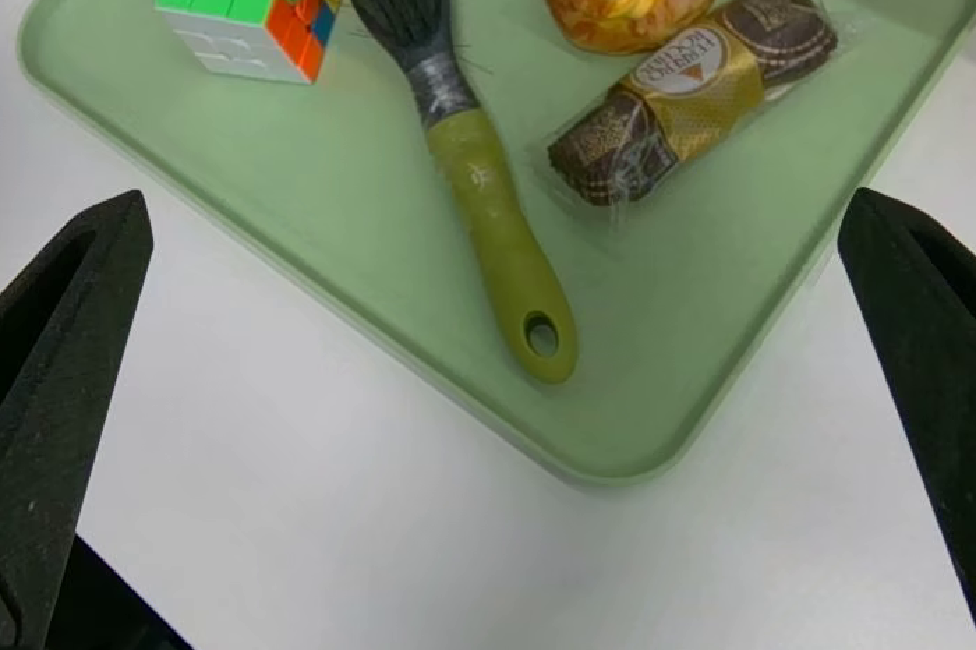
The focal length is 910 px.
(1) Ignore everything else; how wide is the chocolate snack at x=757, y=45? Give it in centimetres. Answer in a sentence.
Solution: The chocolate snack at x=757, y=45 has a width of 4.1cm.
